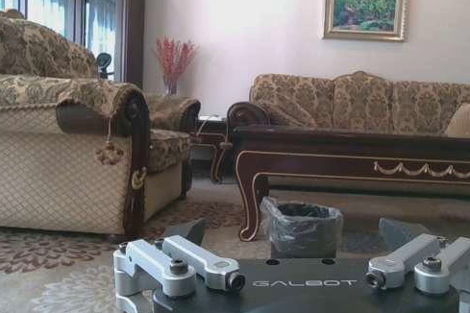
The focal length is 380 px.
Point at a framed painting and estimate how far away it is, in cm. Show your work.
Location: (365, 5)
Endpoints: (326, 4), (406, 8)
Size in pixels = √((406 - 326)² + (8 - 4)²) = 80 px
True size ≈ 76.2 cm
Distance = focal length · true size / size in pixels = 380 · 76.2 / 80 = 361.9 cm
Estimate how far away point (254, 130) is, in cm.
157.0
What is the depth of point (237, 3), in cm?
368.8
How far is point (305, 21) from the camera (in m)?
3.672
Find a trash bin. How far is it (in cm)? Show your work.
Location: (300, 229)
Endpoints: (261, 227), (341, 227)
Size in pixels = 341 - 261 = 80 px
True size ≈ 26.0 cm
Distance = focal length · true size / size in pixels = 380 · 26.0 / 80 = 123.5 cm
